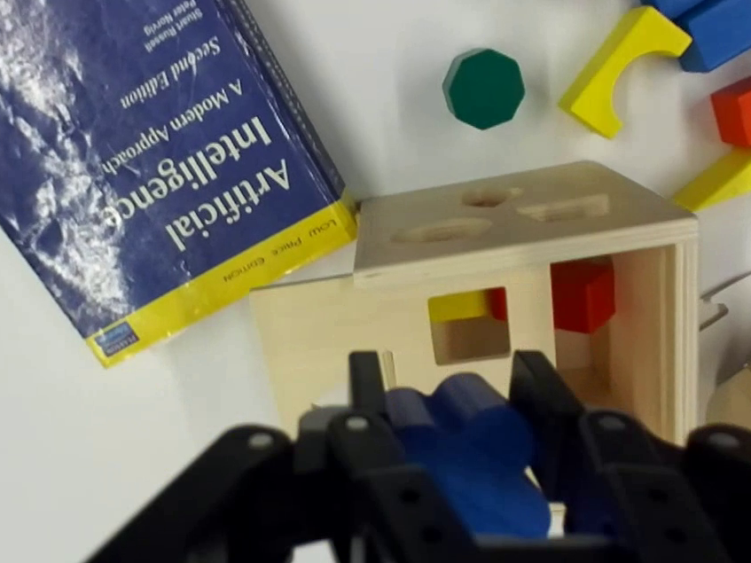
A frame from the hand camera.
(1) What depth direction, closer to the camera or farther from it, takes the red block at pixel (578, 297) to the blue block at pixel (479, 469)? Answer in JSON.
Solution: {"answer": "closer"}
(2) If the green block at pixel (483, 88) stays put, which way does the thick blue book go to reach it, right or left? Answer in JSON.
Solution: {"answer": "right"}
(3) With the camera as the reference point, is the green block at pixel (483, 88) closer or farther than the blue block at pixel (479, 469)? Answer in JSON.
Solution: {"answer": "farther"}
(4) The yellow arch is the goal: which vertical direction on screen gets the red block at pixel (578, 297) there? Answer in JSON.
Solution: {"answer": "up"}
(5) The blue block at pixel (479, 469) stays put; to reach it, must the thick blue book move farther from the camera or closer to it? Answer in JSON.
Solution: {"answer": "closer"}
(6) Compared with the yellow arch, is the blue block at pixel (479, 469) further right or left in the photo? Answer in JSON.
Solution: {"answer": "left"}
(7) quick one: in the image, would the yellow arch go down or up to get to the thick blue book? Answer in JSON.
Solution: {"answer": "down"}
